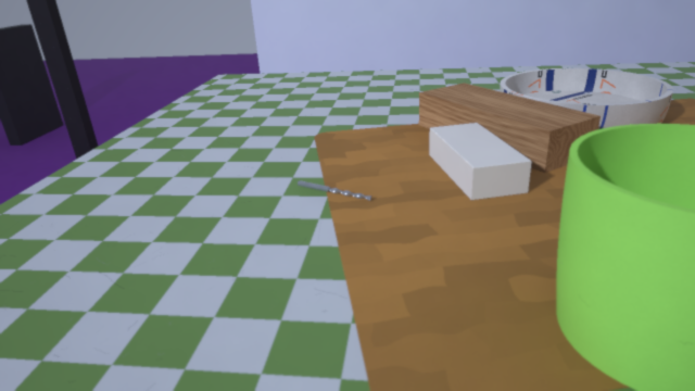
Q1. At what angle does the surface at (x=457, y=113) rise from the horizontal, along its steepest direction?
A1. approx. 90°

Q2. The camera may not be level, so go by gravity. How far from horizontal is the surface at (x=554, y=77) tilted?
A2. approx. 88°

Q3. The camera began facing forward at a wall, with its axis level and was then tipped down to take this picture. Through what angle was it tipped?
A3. approx. 26°

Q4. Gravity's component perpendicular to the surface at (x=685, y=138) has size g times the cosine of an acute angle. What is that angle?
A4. approx. 90°

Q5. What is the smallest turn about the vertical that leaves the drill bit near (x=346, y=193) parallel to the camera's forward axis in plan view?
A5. approx. 58°

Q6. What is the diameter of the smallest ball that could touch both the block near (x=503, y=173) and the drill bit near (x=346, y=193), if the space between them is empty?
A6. approx. 5.1 centimeters

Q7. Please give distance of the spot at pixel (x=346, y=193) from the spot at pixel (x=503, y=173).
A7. approx. 8.5 centimeters

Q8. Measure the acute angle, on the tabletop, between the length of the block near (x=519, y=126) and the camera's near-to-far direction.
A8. approx. 29°

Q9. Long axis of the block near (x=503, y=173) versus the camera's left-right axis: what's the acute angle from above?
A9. approx. 80°

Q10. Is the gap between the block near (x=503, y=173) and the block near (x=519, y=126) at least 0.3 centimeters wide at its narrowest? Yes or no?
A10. yes

